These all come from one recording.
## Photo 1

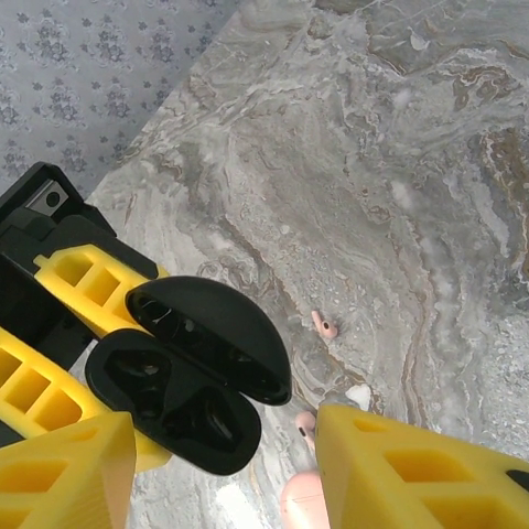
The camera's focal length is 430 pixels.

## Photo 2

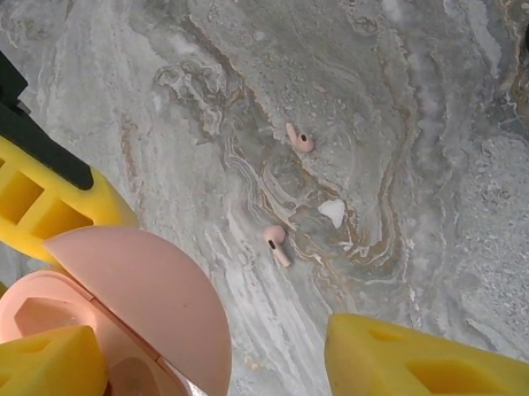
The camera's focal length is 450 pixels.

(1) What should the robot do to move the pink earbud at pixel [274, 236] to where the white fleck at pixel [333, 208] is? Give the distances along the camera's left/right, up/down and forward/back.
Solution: 43 mm to the right, 21 mm up, 4 mm back
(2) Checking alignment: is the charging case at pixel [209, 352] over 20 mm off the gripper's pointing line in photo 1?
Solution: no
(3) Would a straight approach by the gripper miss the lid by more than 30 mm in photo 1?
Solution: no
